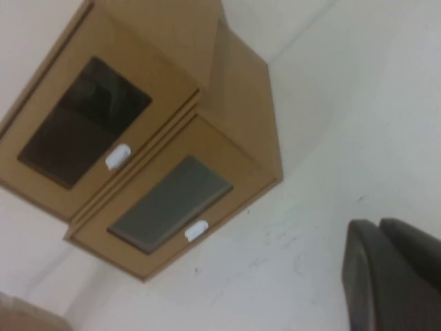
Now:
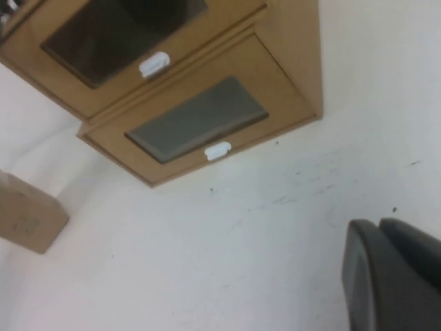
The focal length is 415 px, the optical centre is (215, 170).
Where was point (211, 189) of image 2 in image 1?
[195, 270]
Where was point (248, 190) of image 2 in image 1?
[226, 262]
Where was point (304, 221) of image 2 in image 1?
[276, 277]
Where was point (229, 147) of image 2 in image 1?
[206, 225]
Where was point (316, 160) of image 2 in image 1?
[282, 218]
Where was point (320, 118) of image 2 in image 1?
[281, 181]
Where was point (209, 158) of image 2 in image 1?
[190, 240]
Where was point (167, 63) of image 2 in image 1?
[129, 153]
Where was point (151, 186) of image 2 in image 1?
[144, 280]
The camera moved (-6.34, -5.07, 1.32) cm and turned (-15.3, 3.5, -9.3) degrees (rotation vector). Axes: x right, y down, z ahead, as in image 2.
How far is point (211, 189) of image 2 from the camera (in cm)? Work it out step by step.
In image 1: (195, 270)
Lens distortion: small
Without the rotation = (195, 270) rotated by (15.3, -3.5, 9.3) degrees = (164, 152)
Disparity in x = 164 - 211 = -47 px
Pixels from centre = 164 - 215 = -51 px
Depth = (focal length * move right - pixels from centre * move ahead) / disparity = (415 * (-6.34) - (-51) * 1.32) / (-47) = (-2631.1 - (-67.32)) / (-47) = -2563.78 / (-47) = 54.5 cm
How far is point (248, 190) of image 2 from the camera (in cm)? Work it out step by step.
In image 1: (226, 262)
Lens distortion: small
Without the rotation = (226, 262) rotated by (15.3, -3.5, 9.3) degrees = (195, 149)
Disparity in x = 195 - 248 = -53 px
Pixels from centre = 195 - 215 = -20 px
Depth = (focal length * move right - pixels from centre * move ahead) / disparity = (415 * (-6.34) - (-20) * 1.32) / (-53) = (-2631.1 - (-26.4)) / (-53) = -2604.7 / (-53) = 49.1 cm
